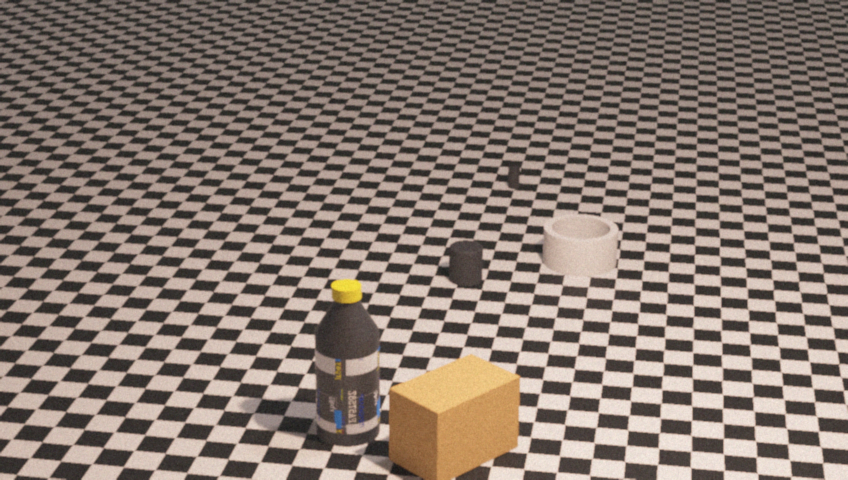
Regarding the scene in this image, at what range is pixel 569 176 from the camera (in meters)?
2.375

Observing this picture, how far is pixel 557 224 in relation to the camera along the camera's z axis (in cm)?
208.0

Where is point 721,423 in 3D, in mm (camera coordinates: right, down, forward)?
(314, 194, 1674)

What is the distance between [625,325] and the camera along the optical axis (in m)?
1.895

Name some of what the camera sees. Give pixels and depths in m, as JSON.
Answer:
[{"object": "cylinder", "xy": [465, 263], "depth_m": 1.985}]

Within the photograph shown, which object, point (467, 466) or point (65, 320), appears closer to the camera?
point (467, 466)

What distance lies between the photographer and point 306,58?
2959 millimetres

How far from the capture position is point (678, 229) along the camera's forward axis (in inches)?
85.87

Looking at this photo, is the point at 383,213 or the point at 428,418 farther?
the point at 383,213

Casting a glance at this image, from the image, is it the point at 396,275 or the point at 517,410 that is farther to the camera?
the point at 396,275

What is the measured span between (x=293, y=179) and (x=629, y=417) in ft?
2.736

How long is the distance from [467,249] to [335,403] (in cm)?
43.9

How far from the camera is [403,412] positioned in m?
1.560

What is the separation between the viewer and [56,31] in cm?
312.5

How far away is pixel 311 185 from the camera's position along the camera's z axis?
233.1 cm

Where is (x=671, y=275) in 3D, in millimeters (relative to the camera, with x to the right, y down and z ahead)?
(318, 46, 2034)

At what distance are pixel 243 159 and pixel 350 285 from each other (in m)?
0.886

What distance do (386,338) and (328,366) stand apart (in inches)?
10.62
